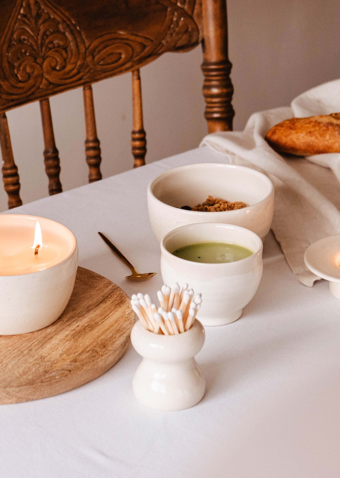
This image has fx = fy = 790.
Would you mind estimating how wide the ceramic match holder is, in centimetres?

Probably around 6.2 cm.

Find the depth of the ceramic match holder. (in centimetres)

Roughly 65.2 cm.

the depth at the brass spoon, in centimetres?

That's 85.1 cm.

